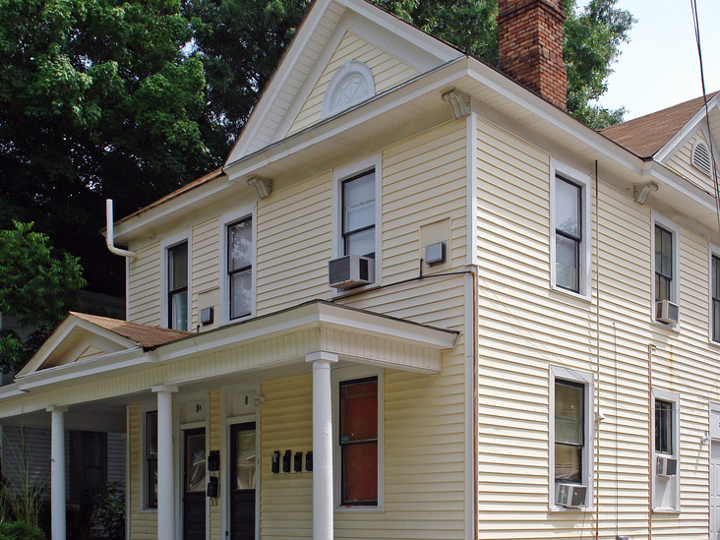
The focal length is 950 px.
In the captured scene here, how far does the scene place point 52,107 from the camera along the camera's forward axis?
21.0 m

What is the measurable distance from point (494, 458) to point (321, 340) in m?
2.64

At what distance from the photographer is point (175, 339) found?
1258 centimetres

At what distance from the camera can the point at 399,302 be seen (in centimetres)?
1241

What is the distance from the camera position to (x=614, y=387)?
535 inches

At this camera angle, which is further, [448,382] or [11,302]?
[11,302]

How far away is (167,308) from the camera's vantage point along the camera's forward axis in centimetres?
1725

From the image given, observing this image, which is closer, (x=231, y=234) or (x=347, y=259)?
(x=347, y=259)

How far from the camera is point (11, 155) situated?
2407 cm

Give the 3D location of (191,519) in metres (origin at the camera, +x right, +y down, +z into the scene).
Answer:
(-2.79, 4.15, 15.76)

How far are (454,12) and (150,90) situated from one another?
408 inches

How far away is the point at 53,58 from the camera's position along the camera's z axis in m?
21.1

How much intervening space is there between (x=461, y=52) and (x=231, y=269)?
581 centimetres

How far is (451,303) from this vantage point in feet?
38.4

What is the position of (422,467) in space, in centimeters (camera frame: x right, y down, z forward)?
(77, 244, 1159)

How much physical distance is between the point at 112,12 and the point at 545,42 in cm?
1132

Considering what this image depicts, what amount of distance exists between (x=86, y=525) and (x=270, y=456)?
750 centimetres

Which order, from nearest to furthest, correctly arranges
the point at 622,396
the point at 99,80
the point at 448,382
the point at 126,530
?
1. the point at 448,382
2. the point at 622,396
3. the point at 126,530
4. the point at 99,80

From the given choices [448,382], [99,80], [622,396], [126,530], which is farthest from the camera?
[99,80]

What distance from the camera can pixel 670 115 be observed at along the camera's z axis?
673 inches

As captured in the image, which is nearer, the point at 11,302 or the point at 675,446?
the point at 675,446

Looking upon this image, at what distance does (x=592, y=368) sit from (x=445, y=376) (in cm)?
278

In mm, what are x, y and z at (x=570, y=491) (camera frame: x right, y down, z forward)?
(2792, 2929, 12345)
